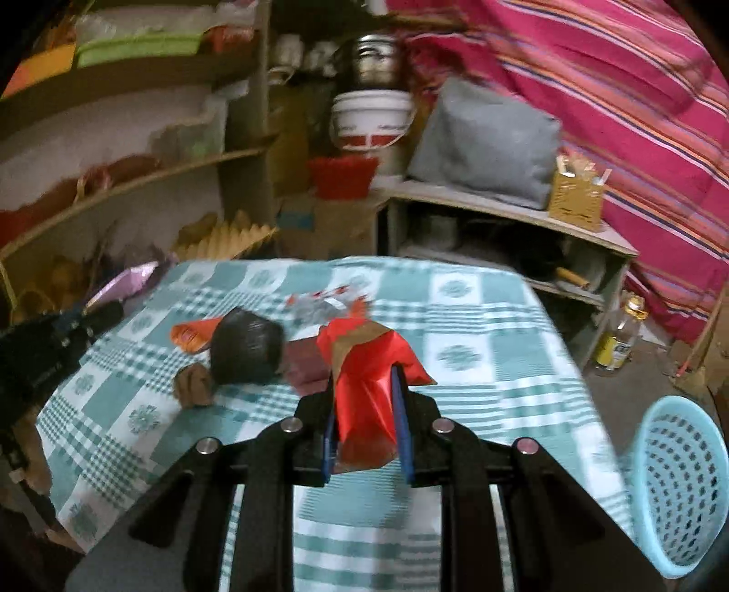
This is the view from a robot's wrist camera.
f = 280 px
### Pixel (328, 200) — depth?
about 819 mm

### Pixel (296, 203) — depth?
about 810 mm

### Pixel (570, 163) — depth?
about 577 mm

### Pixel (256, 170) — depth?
about 766 mm

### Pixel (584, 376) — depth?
about 825 mm

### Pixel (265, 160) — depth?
about 737 mm

